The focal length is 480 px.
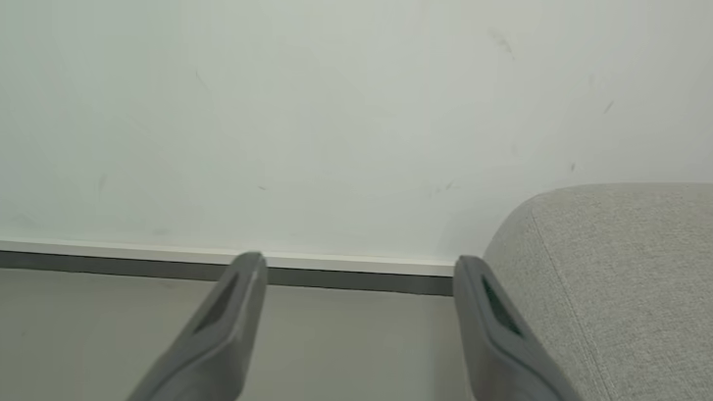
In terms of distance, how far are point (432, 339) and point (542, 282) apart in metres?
0.406

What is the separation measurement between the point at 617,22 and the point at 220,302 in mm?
682

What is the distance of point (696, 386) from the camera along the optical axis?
0.807ft

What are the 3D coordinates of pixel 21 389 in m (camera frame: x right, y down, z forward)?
(-0.484, 0.272, 0.670)

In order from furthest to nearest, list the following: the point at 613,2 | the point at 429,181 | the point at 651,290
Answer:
the point at 429,181
the point at 613,2
the point at 651,290

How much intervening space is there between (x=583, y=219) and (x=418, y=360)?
390mm

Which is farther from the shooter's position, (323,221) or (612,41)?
(323,221)

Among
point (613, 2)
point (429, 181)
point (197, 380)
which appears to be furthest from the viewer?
point (429, 181)

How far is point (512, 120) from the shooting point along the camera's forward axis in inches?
27.23

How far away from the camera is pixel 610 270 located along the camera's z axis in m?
0.345

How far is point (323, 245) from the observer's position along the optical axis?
830mm

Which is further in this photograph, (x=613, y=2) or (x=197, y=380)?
(x=613, y=2)

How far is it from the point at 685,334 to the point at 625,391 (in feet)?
0.179

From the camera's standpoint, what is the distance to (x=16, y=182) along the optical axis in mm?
846

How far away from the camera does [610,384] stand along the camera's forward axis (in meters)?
0.270

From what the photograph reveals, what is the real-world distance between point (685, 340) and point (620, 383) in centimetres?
4.8

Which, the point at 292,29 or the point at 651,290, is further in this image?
the point at 292,29

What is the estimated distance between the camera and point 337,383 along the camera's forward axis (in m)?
0.677

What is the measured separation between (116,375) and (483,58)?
69.2cm

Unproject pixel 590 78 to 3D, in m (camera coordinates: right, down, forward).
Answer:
(0.316, -0.164, 0.653)

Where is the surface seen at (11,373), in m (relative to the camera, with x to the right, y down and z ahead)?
(-0.516, 0.257, 0.697)

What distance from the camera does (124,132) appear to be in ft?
2.544

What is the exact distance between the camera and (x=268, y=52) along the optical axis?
0.692m
